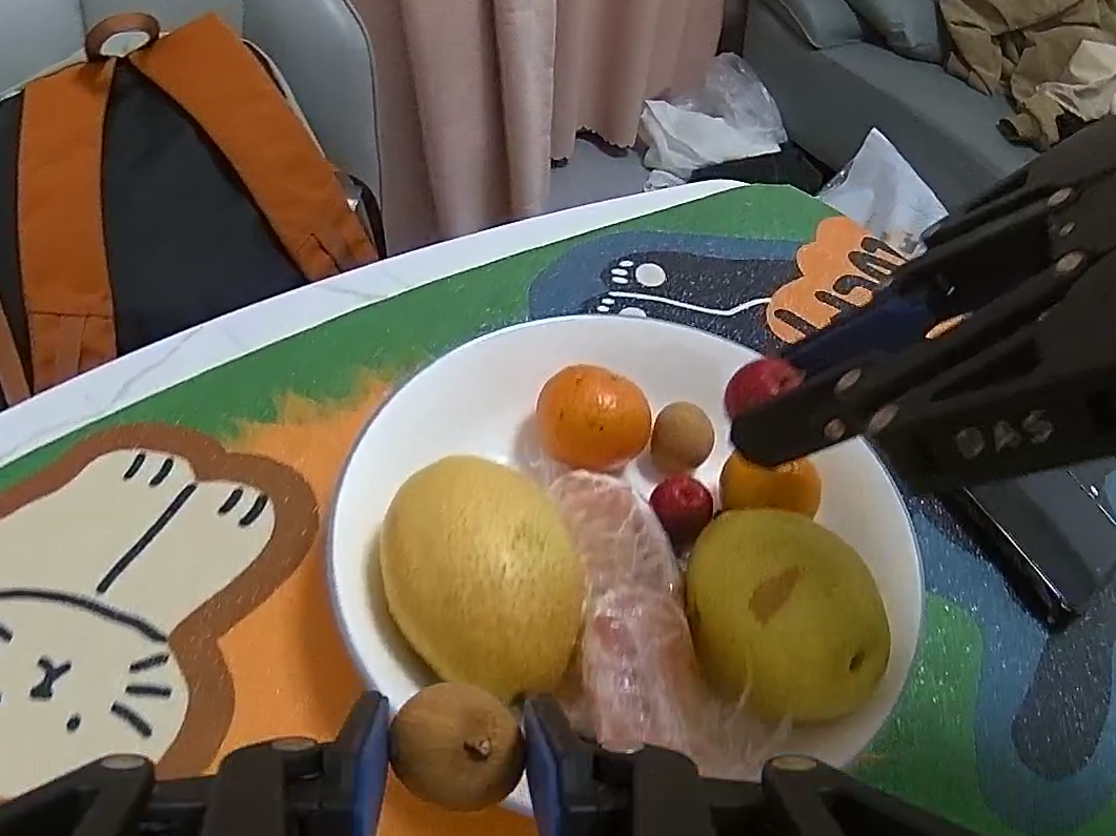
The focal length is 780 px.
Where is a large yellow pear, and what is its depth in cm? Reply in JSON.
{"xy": [479, 584], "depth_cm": 21.8}
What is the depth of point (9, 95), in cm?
49.7
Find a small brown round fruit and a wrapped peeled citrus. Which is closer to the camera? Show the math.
Small brown round fruit: at (459, 746), depth ≈ 14.7 cm
Wrapped peeled citrus: at (628, 604), depth ≈ 23.1 cm
Comparison: 14.7 < 23.1
Closer: small brown round fruit
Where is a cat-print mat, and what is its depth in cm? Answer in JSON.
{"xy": [28, 645], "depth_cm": 27.2}
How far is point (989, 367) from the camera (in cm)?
12.2
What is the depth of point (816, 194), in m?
1.55
